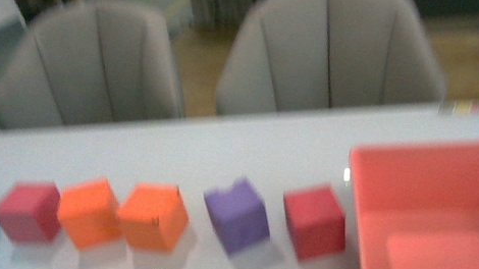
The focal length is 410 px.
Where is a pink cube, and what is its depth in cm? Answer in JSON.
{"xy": [27, 214], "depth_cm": 52.5}
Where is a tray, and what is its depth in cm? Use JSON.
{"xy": [451, 214], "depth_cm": 51.9}
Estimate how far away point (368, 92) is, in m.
0.91
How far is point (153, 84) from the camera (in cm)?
91.2
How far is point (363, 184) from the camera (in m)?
0.51
